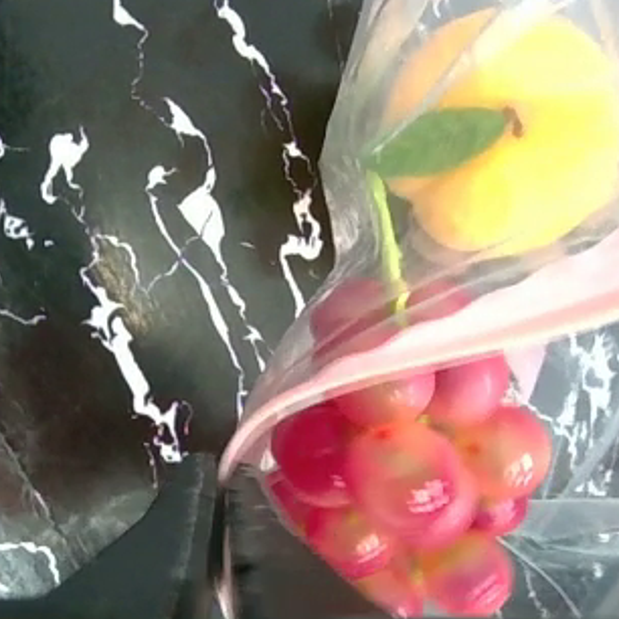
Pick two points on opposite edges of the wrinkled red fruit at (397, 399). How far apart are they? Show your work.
Actual size ≈ 1.7 cm
Endpoints: (342, 412), (433, 392)
Size in pixels = √((433 − 342)² + (412 − 392)²) = 93 px
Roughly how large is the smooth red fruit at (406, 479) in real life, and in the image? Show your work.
Actual size ≈ 2.4 cm
Endpoints: (373, 429), (447, 540)
Size in pixels = √((447 − 373)² + (540 − 429)²) = 133 px
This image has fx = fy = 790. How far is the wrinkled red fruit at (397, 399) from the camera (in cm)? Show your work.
Distance from the camera = focal length × actual size / size in pixels = 790 × 1.7 / 93 = 14.4 cm
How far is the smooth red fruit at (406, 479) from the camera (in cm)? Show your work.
Distance from the camera = focal length × actual size / size in pixels = 790 × 2.4 / 133 = 14.3 cm
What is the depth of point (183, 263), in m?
0.243
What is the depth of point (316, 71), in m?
0.275
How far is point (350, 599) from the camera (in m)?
0.083
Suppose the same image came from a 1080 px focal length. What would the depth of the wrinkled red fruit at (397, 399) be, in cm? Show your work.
Distance from the camera = focal length × actual size / size in pixels = 1080 × 1.7 / 93 = 19.7 cm
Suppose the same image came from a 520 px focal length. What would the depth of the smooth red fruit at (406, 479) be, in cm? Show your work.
Distance from the camera = focal length × actual size / size in pixels = 520 × 2.4 / 133 = 9.4 cm
